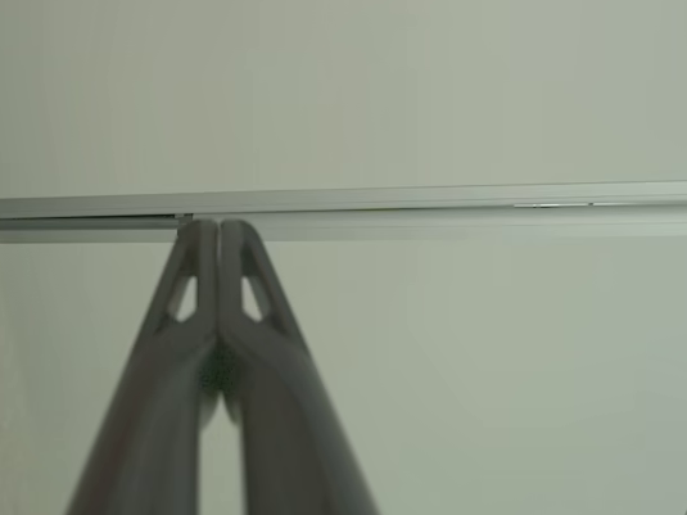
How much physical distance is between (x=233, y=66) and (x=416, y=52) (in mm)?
167

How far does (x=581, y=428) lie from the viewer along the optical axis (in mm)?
832

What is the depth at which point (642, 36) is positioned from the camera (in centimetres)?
59.4

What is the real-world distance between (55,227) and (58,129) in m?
0.12

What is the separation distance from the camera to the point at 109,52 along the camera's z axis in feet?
1.77

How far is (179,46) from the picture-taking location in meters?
0.54

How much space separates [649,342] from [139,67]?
2.089ft

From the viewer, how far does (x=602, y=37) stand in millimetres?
589

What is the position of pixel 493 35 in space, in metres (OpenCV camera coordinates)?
(0.133, -0.199, 0.576)

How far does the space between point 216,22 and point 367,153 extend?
19.6cm

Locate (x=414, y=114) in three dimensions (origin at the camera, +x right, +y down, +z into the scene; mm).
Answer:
(66, -136, 612)

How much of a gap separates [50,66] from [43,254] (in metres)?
0.21

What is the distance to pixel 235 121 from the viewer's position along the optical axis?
1.918ft

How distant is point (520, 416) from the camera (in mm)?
811

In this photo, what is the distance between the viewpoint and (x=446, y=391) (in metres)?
0.79

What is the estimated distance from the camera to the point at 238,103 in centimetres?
57.5

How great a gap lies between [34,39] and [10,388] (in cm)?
33.2

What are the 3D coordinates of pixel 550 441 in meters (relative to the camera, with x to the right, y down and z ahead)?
(0.244, 0.220, 0.832)
